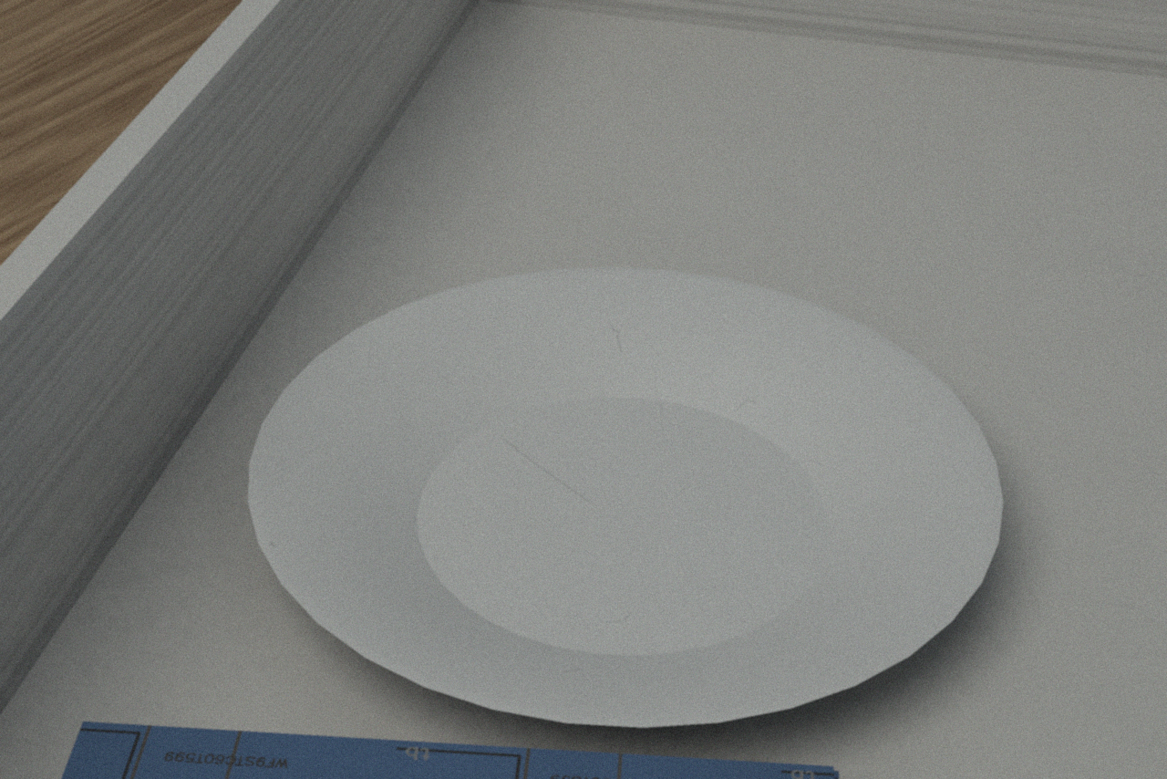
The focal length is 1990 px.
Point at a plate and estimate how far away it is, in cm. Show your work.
Position in the image: (624, 496)
Edge pixels: (248, 474), (1000, 518)
Size in the image = sqrt((1000 - 248)**2 + (518 - 474)**2) = 753 px
Physical size ~ 15.0 cm
Distance from the camera = focal length * physical size / size in the image = 1990 * 15.0 / 753 = 39.6 cm
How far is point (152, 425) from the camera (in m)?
0.42
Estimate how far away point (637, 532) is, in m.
0.41
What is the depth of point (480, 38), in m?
0.61
